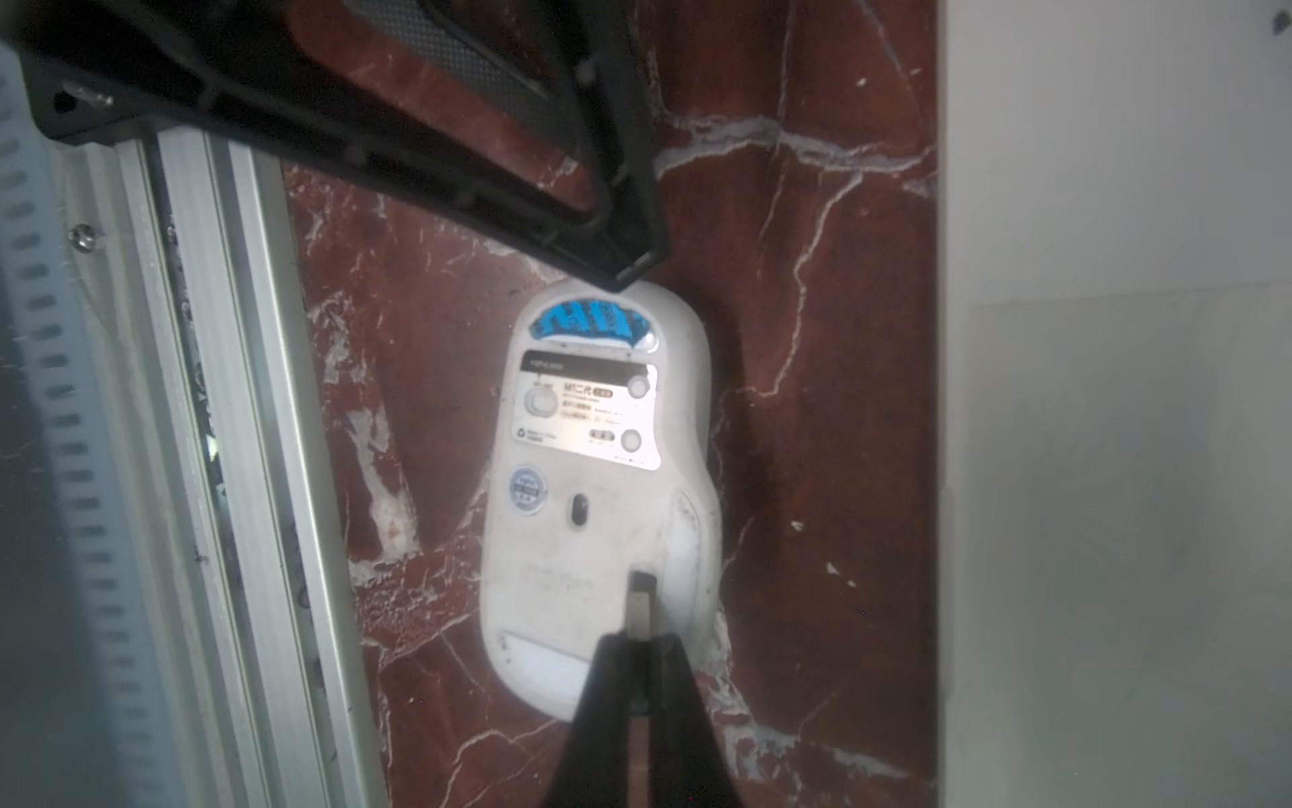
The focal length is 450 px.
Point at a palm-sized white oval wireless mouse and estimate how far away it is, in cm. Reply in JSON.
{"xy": [603, 497], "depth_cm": 10.9}
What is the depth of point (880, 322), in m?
0.12
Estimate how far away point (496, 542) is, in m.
0.12
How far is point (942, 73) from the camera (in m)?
0.11
